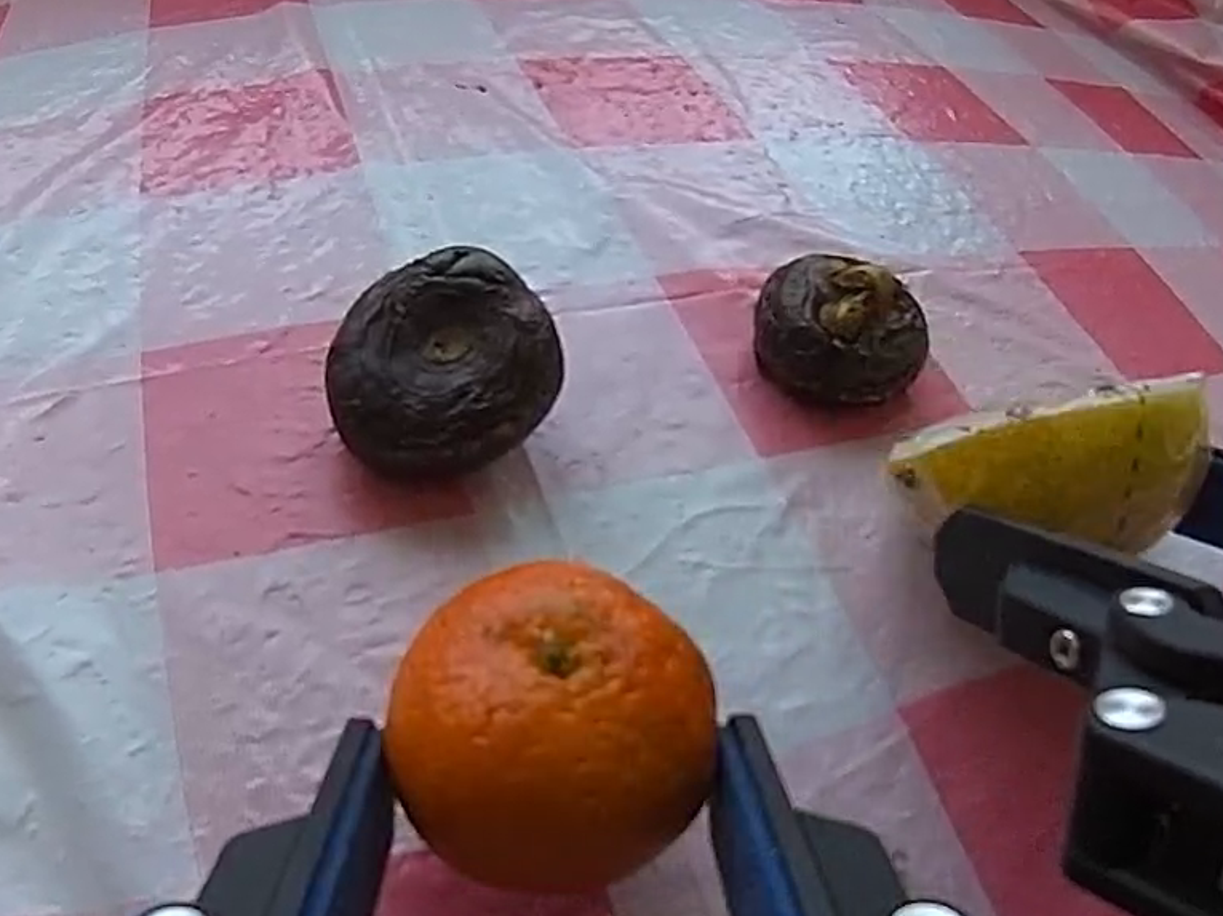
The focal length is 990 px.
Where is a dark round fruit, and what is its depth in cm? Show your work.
Position in the image: (448, 365)
Edge pixels: (333, 420), (549, 312)
Apparent span = √((549 − 333)² + (420 − 312)²) = 241 px
True span ≈ 4.1 cm
Depth = focal length × true span / apparent span = 990 × 4.1 / 241 = 16.8 cm
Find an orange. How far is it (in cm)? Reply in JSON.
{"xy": [555, 718], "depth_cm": 10.2}
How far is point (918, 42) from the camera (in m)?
0.339
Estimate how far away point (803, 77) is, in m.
0.297
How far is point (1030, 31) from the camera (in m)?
0.379
